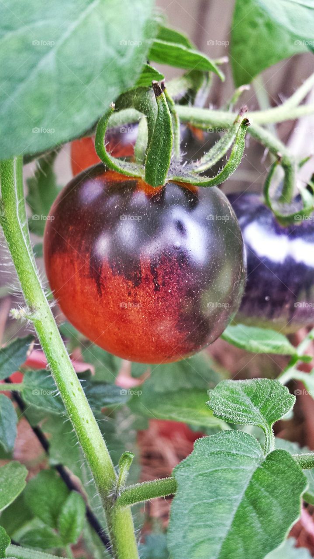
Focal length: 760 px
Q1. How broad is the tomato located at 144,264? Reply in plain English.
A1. From the image, the width of the tomato located at 144,264 is estimated at 3.9 centimetres.

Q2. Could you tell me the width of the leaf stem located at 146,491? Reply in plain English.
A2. Measured across, the leaf stem located at 146,491 comes to 0.4 centimetres.

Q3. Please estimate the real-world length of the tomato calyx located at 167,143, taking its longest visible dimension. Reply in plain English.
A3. The real-world length of the tomato calyx located at 167,143 comes to approximately 3.1 centimetres.

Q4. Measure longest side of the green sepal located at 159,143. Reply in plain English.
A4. Measured along its longest side, the green sepal located at 159,143 is about 2.1 centimetres.

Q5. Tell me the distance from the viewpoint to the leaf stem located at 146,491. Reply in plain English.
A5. By my estimate, the leaf stem located at 146,491 is 15.4 centimetres from the camera.

